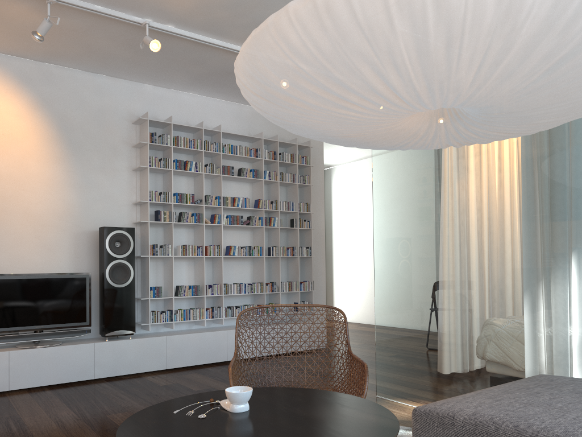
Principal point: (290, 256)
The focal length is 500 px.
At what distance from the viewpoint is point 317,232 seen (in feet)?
20.5

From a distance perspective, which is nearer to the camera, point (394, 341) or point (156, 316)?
point (394, 341)

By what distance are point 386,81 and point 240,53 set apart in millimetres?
480

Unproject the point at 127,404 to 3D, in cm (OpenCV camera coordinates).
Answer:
(-116, 104, 354)

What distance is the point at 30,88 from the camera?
4.38 metres

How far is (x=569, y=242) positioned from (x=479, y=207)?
21.9 inches

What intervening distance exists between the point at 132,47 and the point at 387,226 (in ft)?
8.47

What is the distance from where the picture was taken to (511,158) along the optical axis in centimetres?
282

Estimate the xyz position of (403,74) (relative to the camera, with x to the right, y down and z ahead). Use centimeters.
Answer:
(31, -50, 139)

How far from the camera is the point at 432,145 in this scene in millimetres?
2107

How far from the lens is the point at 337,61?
1.38 metres

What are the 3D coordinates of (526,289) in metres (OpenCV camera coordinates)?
(1.29, 0.18, 2.75)

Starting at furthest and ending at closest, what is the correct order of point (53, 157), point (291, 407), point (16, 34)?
point (53, 157) > point (16, 34) > point (291, 407)

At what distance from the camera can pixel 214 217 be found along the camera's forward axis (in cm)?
517

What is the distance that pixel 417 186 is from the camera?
3.36m

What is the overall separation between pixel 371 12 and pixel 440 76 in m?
0.29

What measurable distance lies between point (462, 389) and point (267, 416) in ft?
6.18

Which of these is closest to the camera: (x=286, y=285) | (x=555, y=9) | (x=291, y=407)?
(x=555, y=9)

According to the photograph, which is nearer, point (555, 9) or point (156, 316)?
point (555, 9)

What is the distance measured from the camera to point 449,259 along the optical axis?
315 cm

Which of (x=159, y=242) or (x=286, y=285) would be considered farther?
(x=286, y=285)

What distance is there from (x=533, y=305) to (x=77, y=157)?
12.9ft

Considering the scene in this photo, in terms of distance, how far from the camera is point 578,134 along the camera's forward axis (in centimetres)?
253
